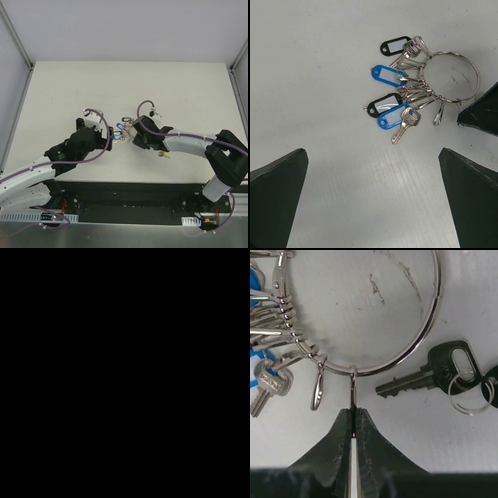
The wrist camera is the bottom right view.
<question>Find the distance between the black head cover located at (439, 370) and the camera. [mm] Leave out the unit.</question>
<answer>137</answer>
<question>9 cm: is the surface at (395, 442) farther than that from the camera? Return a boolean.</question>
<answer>true</answer>
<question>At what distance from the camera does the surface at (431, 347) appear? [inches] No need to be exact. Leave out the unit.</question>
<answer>5</answer>
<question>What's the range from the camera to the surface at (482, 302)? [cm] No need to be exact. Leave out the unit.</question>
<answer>12</answer>
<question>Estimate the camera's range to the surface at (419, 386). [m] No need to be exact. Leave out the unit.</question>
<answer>0.14</answer>
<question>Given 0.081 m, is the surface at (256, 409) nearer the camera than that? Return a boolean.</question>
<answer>false</answer>
